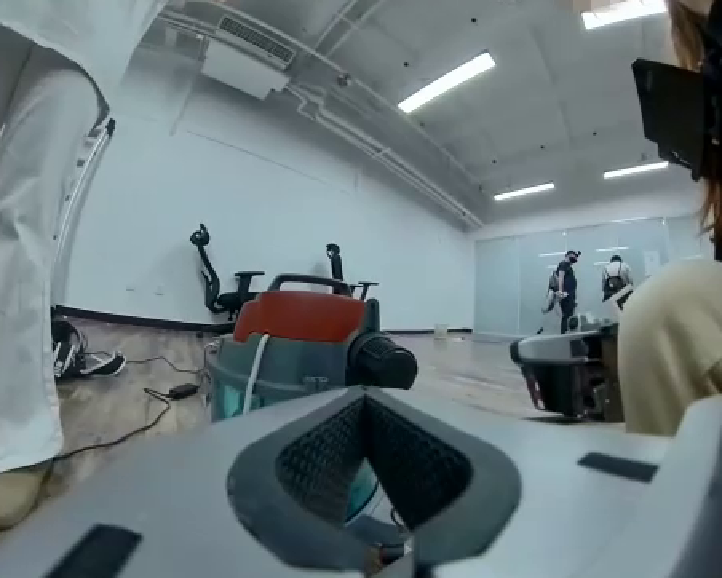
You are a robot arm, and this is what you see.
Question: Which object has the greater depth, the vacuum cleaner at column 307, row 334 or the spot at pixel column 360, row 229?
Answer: The spot at pixel column 360, row 229

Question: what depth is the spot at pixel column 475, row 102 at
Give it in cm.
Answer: 322 cm

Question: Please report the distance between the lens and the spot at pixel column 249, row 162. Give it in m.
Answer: 2.72 m

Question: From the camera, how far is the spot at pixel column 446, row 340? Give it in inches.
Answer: 156 in

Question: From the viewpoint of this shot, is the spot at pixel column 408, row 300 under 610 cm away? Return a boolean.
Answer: True

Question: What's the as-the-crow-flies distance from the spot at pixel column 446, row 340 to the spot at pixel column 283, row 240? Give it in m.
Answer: 3.05 m

